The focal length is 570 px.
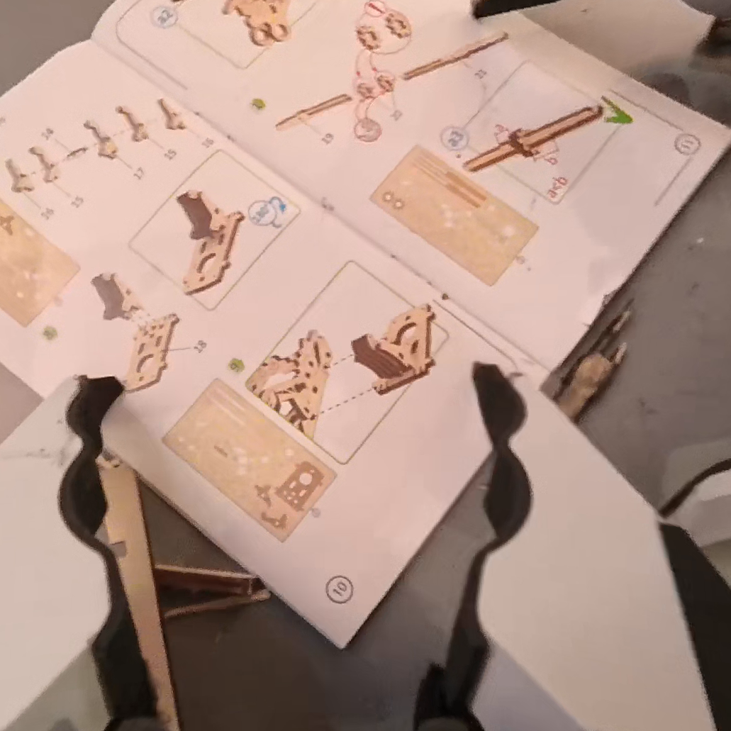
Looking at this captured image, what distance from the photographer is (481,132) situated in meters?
0.178

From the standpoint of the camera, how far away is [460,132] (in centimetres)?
17.8

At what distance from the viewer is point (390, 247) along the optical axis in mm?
164

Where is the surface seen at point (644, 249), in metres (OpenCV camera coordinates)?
(0.075, -0.030, 0.172)

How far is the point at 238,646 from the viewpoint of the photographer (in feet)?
0.418

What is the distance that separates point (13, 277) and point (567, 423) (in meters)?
0.143

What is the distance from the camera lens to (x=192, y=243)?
0.158 metres

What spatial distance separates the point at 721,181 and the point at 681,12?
57 mm

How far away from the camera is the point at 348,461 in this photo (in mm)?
145

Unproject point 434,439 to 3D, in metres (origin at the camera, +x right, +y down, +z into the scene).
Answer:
(0.017, 0.020, 0.149)

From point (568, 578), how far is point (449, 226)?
0.367 ft

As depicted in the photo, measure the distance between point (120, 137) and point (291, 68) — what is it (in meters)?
0.054

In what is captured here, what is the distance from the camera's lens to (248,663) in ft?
0.415

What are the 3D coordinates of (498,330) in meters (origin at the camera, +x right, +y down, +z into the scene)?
(0.034, -0.008, 0.160)

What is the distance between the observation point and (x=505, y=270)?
166mm

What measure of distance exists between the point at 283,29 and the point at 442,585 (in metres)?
0.165

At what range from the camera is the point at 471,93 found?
0.182 m
